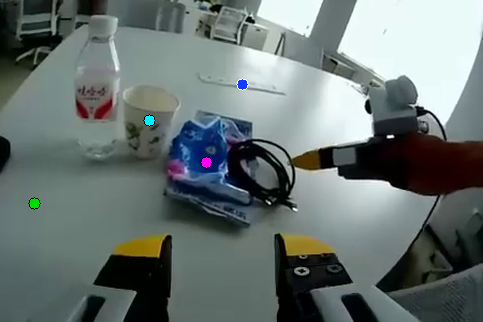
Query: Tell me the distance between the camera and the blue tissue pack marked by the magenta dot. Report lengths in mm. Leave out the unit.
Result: 297
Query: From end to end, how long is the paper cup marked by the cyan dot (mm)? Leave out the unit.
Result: 98
